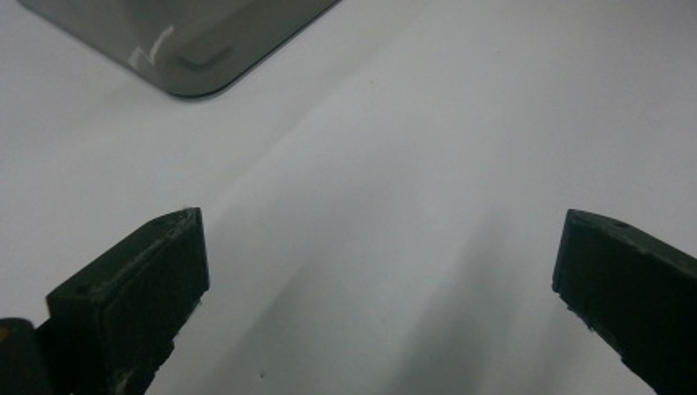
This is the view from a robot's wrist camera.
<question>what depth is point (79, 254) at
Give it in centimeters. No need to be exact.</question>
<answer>13cm</answer>
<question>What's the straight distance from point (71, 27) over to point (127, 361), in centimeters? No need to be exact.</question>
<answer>21cm</answer>
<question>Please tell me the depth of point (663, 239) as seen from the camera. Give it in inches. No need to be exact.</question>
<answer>5in</answer>
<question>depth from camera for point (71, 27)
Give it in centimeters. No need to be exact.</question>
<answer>19cm</answer>
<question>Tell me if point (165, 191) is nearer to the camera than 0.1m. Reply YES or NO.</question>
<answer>NO</answer>
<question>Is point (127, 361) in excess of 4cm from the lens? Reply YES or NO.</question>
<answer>YES</answer>
